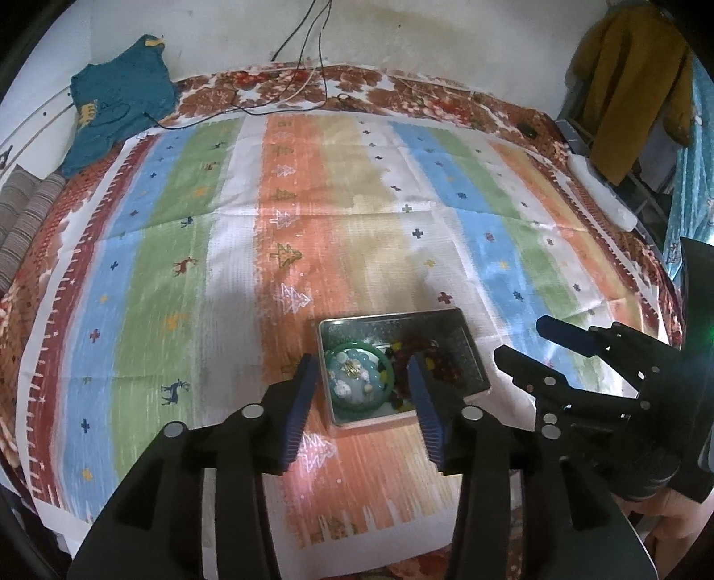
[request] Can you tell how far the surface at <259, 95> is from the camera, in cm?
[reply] 60.9 cm or so.
